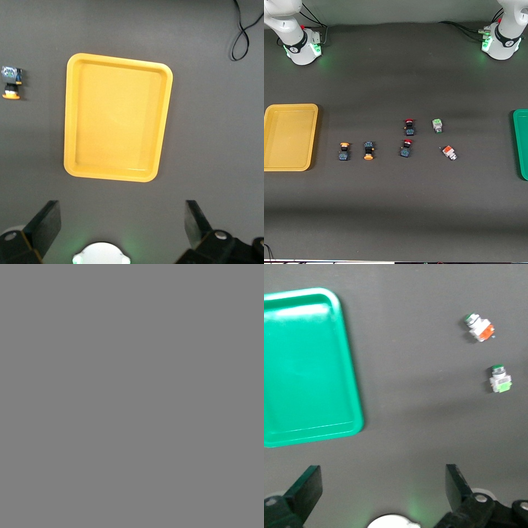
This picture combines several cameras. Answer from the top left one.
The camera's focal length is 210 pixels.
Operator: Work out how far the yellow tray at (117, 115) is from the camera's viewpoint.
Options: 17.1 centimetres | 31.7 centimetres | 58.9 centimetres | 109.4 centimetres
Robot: 58.9 centimetres
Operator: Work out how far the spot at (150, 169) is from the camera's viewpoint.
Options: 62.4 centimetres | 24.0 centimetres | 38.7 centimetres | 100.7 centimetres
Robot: 62.4 centimetres
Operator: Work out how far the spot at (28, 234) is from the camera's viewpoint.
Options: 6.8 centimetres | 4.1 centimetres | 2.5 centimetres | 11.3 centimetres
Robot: 11.3 centimetres
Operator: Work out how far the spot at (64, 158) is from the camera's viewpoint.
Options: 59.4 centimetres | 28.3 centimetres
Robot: 59.4 centimetres
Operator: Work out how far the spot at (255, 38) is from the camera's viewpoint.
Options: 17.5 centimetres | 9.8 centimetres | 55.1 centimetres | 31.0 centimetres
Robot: 55.1 centimetres
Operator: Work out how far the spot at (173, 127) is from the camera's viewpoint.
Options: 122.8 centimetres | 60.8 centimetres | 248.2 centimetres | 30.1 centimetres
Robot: 60.8 centimetres
